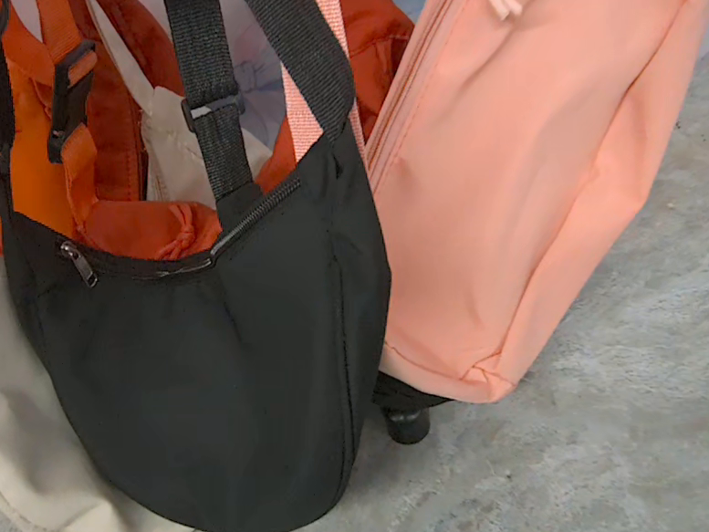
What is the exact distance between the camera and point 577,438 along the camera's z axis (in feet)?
1.279

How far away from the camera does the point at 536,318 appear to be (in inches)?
14.30

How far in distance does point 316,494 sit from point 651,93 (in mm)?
266

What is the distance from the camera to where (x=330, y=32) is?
252 mm

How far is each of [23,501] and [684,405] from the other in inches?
15.57

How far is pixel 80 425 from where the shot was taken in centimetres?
35.2

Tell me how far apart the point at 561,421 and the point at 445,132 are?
0.188 metres

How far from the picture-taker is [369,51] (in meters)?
0.343

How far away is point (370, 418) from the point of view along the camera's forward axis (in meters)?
0.429

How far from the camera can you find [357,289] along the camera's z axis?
294 mm

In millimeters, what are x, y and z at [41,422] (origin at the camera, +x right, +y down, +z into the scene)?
(-197, 92, 355)

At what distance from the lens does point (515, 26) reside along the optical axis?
12.75 inches

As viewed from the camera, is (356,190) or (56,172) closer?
(356,190)

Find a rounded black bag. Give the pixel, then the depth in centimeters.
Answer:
(206,361), 32.4 centimeters

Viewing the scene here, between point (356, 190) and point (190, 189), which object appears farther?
point (190, 189)

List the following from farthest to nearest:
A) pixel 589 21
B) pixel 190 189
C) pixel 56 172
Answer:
pixel 190 189 > pixel 56 172 > pixel 589 21

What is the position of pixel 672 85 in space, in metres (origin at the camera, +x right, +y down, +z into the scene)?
(0.156, -0.083, 0.342)

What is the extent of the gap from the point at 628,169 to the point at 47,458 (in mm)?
367
